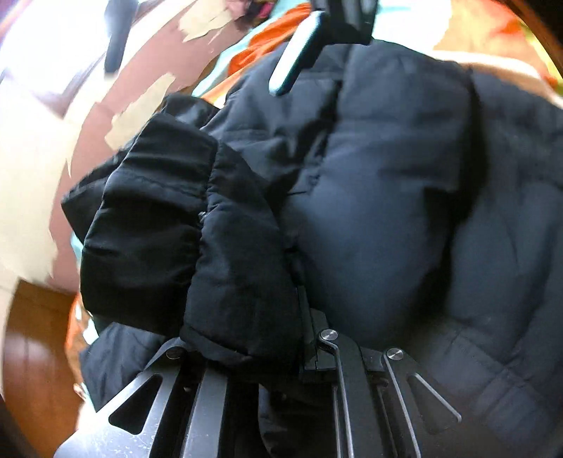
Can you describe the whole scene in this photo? A dark, puffy piece of clothing fills most of the view, bunched up above the gripper's black and metallic parts. Behind it is a colourful surface with orange, pale blue and pinkish patches. A brown, wood-like area shows at the lower left.
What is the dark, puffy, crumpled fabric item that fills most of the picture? It looks like a black padded jacket.
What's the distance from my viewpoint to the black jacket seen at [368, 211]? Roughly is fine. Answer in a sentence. It's about 10 centimetres away.
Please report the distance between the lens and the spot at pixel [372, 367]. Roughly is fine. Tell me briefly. 6 centimetres from the camera.
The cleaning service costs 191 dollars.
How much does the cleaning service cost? The cleaning service costs 191 dollars.
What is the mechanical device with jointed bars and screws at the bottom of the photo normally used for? Gripping and picking up objects
